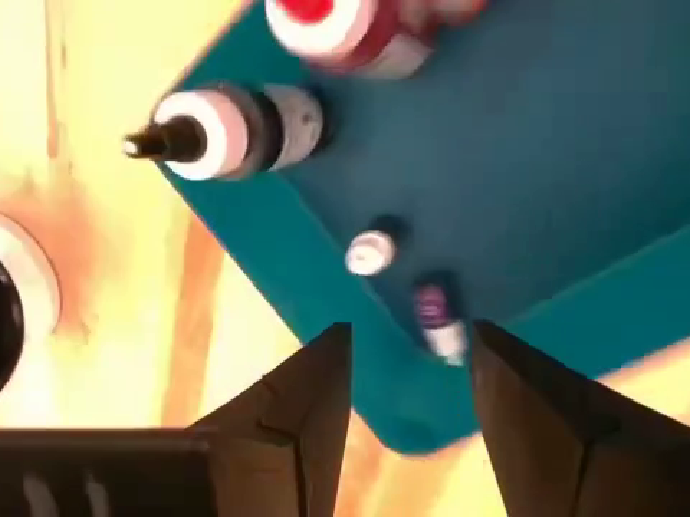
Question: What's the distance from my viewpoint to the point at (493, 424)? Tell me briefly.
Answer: Roughly 0.085 m from the viewpoint.

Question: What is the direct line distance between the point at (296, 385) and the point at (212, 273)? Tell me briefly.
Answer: About 0.230 m, straight-line.

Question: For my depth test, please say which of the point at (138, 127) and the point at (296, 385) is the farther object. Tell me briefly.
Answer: Farther: the point at (138, 127)

